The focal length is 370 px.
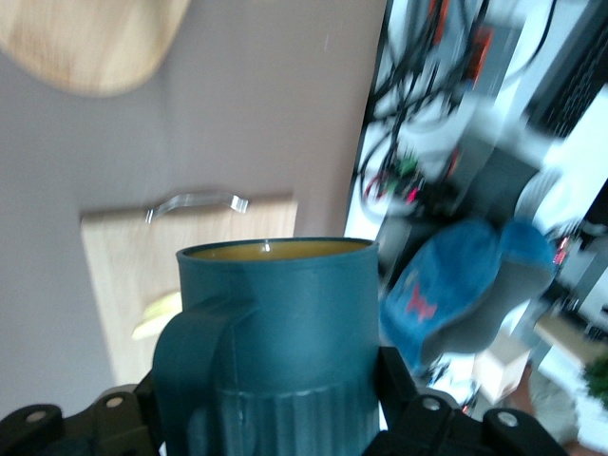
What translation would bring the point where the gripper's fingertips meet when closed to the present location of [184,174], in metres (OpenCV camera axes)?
(-0.122, -0.125, 0.233)

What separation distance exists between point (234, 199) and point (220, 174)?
3.5 centimetres

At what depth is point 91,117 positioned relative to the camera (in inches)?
13.04

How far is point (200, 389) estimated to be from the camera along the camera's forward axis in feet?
0.296

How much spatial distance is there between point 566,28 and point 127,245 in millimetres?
666

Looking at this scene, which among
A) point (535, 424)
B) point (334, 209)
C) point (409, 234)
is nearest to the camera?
point (535, 424)

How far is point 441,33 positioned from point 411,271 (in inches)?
12.67

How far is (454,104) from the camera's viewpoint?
50.6 cm

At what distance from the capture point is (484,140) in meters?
0.541

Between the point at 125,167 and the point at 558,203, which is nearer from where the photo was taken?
the point at 125,167

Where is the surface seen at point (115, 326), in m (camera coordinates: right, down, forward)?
(-0.234, 0.115, 0.447)

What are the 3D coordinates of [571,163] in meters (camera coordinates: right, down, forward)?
(0.526, -0.136, 0.727)

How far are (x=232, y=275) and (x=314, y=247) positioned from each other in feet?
0.242

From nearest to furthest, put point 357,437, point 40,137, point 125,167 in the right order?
point 357,437 → point 40,137 → point 125,167

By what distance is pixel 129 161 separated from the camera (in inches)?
14.41

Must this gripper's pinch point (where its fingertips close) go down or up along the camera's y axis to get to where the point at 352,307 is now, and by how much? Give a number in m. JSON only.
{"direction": "up", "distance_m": 0.039}

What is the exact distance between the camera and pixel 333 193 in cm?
50.1

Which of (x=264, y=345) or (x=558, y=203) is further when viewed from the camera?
(x=558, y=203)

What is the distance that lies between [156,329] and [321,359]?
42.5 centimetres

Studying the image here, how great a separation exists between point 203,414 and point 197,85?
13.11 inches

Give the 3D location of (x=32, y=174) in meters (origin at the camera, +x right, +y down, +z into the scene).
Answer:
(-0.252, -0.053, 0.335)

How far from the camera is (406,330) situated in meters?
0.585

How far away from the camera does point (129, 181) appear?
0.376 meters

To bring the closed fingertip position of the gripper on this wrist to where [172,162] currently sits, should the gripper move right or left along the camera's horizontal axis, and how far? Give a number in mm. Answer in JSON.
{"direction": "left", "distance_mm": 131}

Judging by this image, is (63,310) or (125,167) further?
(63,310)

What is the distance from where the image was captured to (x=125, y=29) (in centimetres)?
30.2

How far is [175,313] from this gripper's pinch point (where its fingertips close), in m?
0.346
